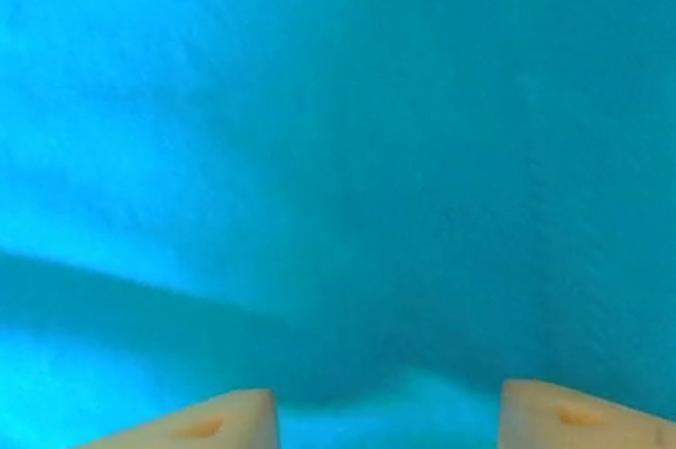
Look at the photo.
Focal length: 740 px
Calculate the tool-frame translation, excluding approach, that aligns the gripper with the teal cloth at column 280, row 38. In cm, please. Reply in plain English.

It's 1.4 cm left and 4.4 cm up in the gripper's frame.

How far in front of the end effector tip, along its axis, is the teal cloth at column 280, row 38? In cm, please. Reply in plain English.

That'd be 2.1 cm.

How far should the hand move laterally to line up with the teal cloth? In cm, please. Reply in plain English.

Looks like 1.4 cm left.

